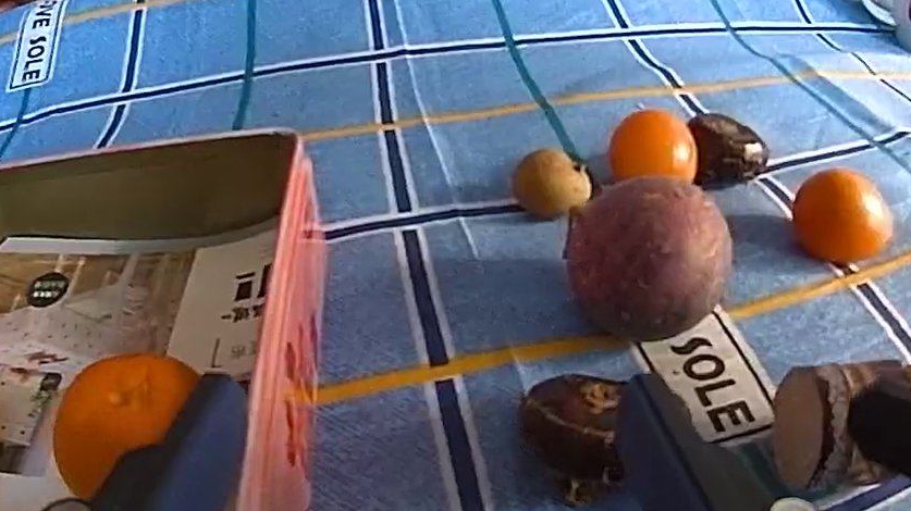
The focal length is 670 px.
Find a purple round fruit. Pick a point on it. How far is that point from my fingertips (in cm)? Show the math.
Where the fingertips would meet: pixel (428, 386), depth ≈ 13.1 cm
Purple round fruit: pixel (651, 247), depth ≈ 17.0 cm
Forward = object depth - fingertip depth = 17.0 - 13.1 = 3.9 cm
Right of the fingertips ≈ 5.9 cm
Down from the fingertips ≈ -2.6 cm
Distance = sqrt(forward^2 + right^2 + down^2) = sqrt(3.9^2 + 5.9^2 + (-2.6)^2) = 7.5 cm
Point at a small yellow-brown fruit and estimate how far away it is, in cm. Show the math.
Position in the image: (548, 183)
Edges: (517, 200), (579, 165)
Apparent size = sqrt((579 - 517)^2 + (200 - 165)^2) = 71 px
Real size ≈ 2.7 cm
Distance = focal length * real size / apparent size = 670 * 2.7 / 71 = 25.5 cm
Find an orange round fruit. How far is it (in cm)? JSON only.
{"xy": [119, 403], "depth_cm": 13.9}
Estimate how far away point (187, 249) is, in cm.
24.5
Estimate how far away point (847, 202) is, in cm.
20.4
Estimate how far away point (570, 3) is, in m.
0.410
